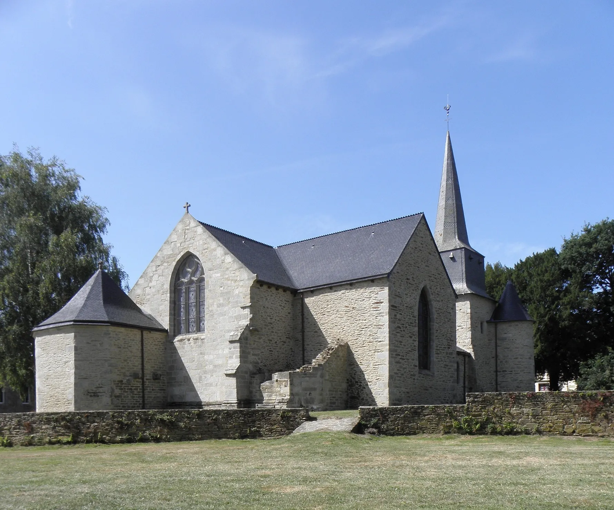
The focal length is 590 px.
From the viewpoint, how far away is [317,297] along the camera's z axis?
24.0 m

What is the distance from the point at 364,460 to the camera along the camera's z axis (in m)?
11.1

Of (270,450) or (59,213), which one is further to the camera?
(59,213)

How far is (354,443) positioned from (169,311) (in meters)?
13.5

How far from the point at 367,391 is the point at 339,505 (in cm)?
1462

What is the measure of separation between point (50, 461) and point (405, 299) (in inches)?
561

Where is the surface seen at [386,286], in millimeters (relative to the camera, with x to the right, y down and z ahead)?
(2948, 1168, 21812)

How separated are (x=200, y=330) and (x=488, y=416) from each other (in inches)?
505

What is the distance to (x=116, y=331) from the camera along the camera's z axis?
72.0ft

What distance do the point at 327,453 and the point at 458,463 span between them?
2824 millimetres

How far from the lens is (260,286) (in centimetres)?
2308

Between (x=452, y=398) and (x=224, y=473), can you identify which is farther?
(x=452, y=398)

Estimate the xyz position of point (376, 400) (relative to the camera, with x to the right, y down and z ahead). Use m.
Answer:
(2.51, 5.31, 21.48)

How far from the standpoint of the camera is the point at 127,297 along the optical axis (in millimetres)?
24359

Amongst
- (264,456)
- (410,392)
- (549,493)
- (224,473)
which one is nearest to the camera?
(549,493)

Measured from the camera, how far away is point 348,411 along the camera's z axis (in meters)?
19.8

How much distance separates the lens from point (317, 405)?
20766mm

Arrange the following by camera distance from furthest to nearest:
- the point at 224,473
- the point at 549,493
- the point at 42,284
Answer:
the point at 42,284, the point at 224,473, the point at 549,493

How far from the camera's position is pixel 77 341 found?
20.9 metres

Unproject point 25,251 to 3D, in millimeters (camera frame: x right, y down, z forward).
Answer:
(-13592, -192, 28500)

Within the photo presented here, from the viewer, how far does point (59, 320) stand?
21484mm

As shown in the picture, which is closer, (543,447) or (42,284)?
(543,447)

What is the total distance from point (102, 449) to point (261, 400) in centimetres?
804
